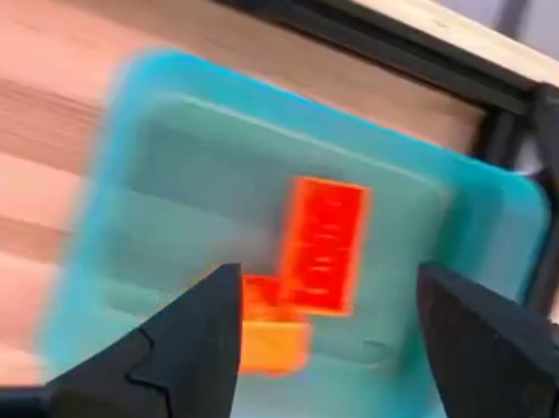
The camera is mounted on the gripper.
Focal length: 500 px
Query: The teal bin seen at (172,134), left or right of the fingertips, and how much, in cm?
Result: Left: 7 cm.
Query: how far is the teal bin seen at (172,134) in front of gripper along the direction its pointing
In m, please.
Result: Roughly 0.14 m.
